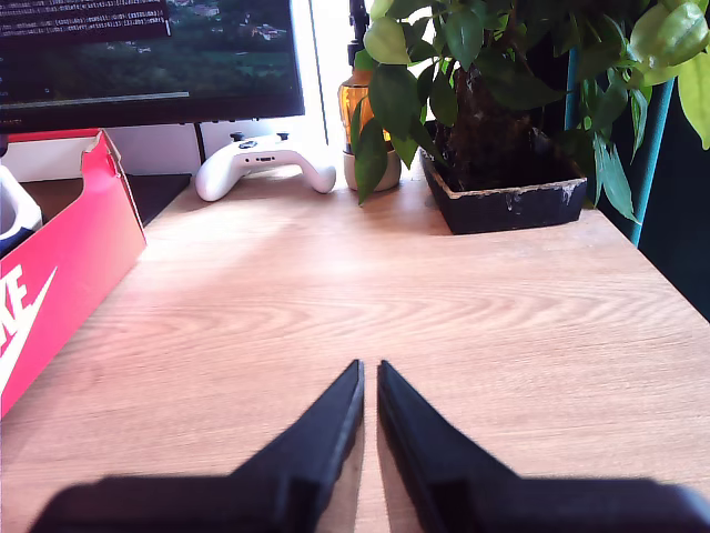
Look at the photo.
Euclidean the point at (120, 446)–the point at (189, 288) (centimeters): 16
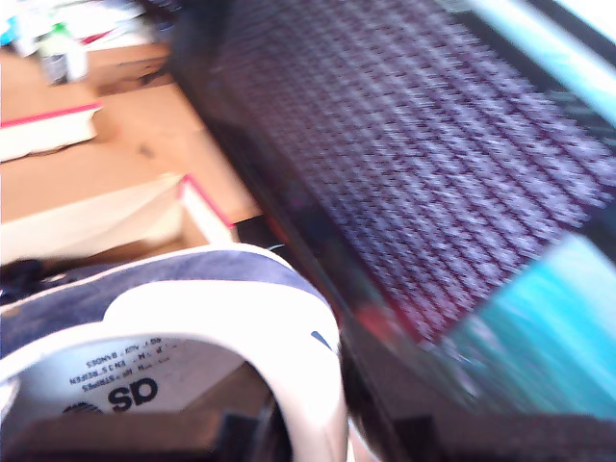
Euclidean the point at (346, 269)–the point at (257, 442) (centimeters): 32
